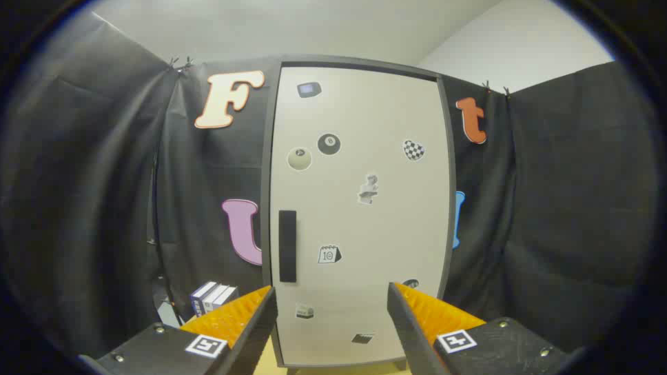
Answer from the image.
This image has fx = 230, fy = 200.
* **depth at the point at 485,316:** 0.806 m
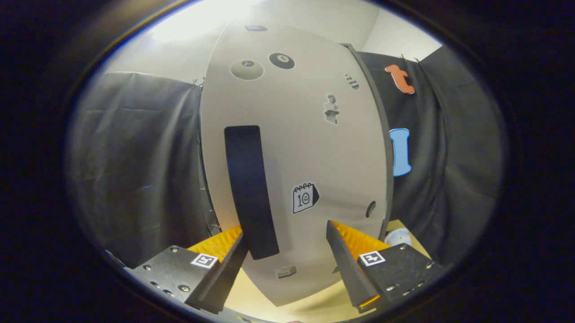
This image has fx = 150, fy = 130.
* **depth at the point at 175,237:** 0.521 m
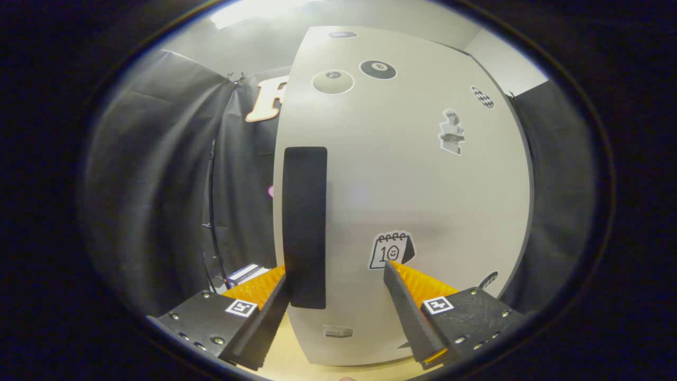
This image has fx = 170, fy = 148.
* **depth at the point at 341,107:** 0.147 m
